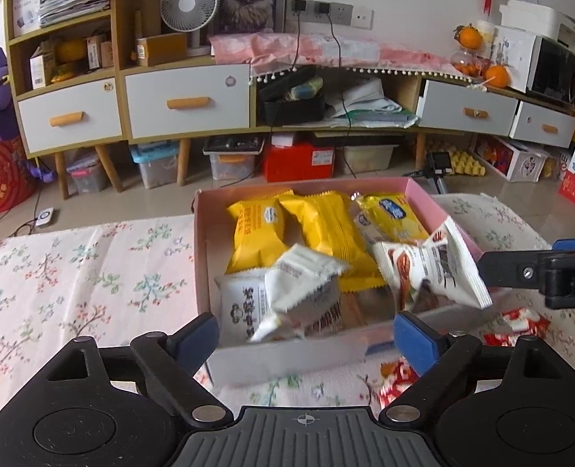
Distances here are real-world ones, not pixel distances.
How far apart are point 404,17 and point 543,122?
748mm

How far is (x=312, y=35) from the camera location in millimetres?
913

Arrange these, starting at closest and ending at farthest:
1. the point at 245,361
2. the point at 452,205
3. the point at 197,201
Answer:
the point at 245,361
the point at 197,201
the point at 452,205

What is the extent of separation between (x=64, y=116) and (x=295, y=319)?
101.5 cm

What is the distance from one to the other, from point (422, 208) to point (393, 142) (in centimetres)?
82.4

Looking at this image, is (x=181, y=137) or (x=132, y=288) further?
(x=181, y=137)

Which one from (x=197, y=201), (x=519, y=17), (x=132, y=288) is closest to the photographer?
(x=132, y=288)

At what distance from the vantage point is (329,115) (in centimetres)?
99.2

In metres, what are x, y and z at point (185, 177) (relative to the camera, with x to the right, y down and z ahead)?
(-0.343, -0.187, 1.060)

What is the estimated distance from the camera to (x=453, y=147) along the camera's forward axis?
1354 millimetres

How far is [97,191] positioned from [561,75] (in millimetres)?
1934

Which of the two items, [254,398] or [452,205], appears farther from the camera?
[452,205]

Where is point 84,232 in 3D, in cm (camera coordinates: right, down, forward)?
(-24.7, -0.2, 34.9)

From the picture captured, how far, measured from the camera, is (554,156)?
121.4cm

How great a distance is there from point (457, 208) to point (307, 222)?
257 millimetres

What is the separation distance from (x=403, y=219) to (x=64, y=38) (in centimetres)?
117.6

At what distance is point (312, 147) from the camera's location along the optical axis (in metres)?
1.050

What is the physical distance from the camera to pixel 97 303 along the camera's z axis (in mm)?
269

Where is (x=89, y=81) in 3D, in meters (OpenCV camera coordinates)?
(-0.582, -0.440, 0.766)

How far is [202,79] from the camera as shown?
844mm

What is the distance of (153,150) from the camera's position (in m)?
0.995

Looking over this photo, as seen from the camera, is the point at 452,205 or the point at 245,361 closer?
the point at 245,361

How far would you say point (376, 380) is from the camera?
218mm
